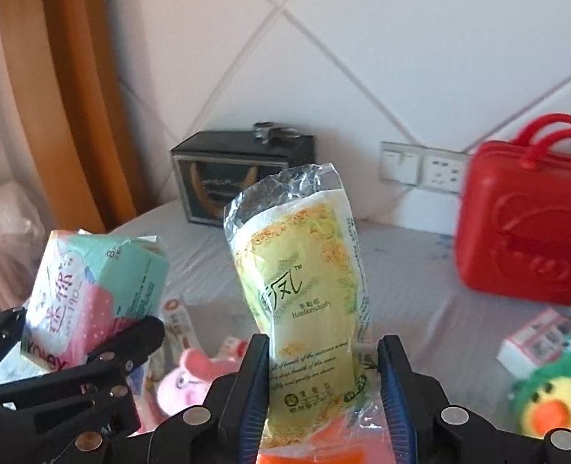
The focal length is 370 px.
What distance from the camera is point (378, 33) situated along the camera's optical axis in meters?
0.53

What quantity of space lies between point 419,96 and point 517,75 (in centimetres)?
17.1

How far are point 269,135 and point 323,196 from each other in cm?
57.0

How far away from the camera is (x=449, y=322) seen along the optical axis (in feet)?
1.64

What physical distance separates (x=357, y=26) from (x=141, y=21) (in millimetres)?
493

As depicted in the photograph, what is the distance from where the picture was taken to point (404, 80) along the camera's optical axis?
21.80 inches

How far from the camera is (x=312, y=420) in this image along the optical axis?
0.10 m

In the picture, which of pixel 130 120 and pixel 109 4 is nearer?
pixel 109 4

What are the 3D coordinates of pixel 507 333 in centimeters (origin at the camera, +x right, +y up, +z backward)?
(32.5, -14.9, -46.0)

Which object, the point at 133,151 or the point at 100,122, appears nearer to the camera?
the point at 100,122

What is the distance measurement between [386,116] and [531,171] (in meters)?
0.28

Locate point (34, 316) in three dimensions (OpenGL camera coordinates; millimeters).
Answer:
(-125, -39, -148)

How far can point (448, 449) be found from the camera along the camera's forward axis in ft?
0.21

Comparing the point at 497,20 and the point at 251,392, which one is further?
the point at 497,20

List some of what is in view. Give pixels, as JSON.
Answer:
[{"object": "pink plush", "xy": [188, 378]}]

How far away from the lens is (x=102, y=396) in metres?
0.12

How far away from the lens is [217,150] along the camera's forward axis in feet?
2.21

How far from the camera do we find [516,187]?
1.349 ft
